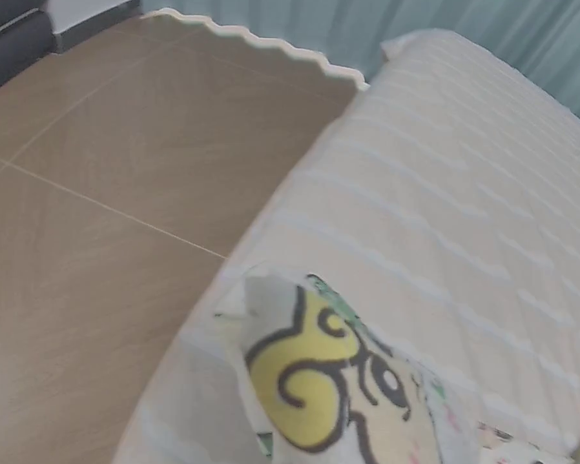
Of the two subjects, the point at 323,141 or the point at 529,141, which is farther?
the point at 529,141

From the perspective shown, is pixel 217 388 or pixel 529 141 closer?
pixel 217 388

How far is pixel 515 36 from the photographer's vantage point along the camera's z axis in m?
0.968

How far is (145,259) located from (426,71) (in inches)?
29.06

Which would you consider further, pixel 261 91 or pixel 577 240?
pixel 261 91

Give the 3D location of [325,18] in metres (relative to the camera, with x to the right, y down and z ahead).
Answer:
(0.103, -0.883, 1.311)

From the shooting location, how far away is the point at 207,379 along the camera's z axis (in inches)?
9.47

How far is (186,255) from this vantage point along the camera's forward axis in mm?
807

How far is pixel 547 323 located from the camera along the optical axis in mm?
311

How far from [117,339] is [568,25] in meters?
1.597

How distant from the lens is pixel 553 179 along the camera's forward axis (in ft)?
1.721

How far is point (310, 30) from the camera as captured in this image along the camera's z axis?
4.516 ft

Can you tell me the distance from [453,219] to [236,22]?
60.04 inches

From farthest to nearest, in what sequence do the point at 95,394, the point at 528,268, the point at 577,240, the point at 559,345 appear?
the point at 95,394 → the point at 577,240 → the point at 528,268 → the point at 559,345

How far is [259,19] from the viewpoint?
56.65 inches

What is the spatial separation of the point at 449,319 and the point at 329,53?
140.8 cm

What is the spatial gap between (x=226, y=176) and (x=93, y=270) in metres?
0.427

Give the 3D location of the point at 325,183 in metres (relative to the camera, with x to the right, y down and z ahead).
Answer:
(0.039, -0.056, 0.390)

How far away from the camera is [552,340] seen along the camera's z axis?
297 millimetres

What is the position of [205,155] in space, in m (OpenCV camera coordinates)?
(-0.252, -0.228, 1.021)

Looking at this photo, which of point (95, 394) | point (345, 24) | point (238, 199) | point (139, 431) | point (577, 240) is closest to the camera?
point (139, 431)

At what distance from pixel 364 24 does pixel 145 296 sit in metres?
1.238

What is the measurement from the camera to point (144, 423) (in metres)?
0.220
